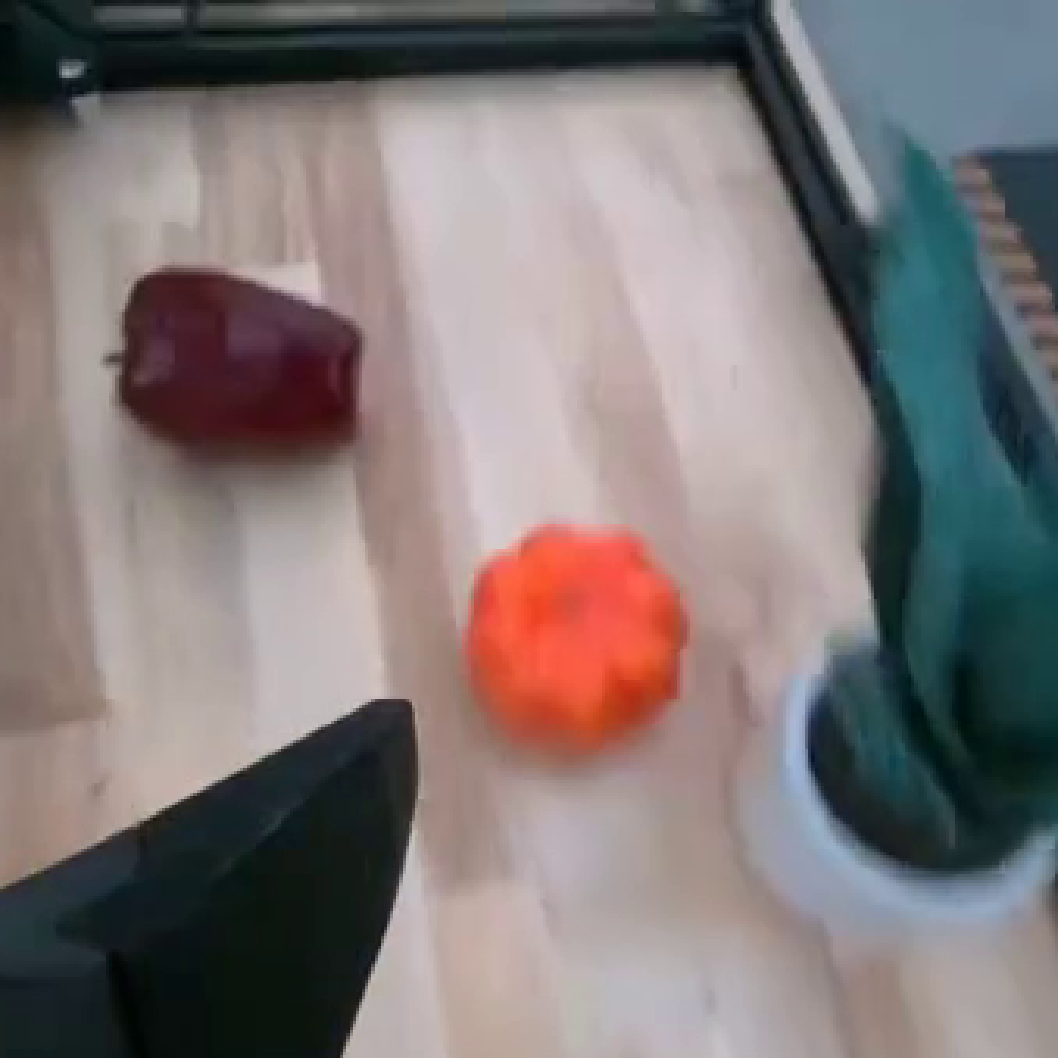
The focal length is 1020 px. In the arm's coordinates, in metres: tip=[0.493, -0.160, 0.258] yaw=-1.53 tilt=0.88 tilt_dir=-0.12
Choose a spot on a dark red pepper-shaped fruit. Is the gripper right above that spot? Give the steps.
Dark red pepper-shaped fruit: at (235, 385)
Spot straight below the gripper: (545, 998)
Gap right in the image ≈ -0.125 m
Gap up in the image ≈ 0.188 m
Image right, in the arm's axes = (cos(yaw), sin(yaw)) = (cos(-1.53), sin(-1.53)) = (0.041, -0.999)
Image up, in the arm's axes = (-sin(yaw), cos(yaw)) = (0.999, 0.041)
Move = gap right × image right + gap up × image up = -0.125 × (0.041, -0.999) + 0.188 × (0.999, 0.041) = (0.183, 0.133) m
New position = tip + move = (0.493, -0.160) + (0.183, 0.133) = (0.676, -0.027) m
Distance to move = √(0.183² + 0.133²) = 0.226 m
Lined up (within 0.02 m)? 0.226 ≥ 0.02, so no
